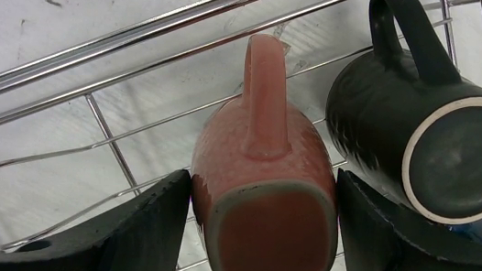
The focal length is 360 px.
Which would a vertical shutter slit moving right-to-left across the frame expose first, the black mug at pixel <443, 145> or the pink mug at pixel <265, 206>?
the black mug
Keeping the black mug at pixel <443, 145> visible while masking the pink mug at pixel <265, 206>, from which side of the image should a card slide in: right or left?
left
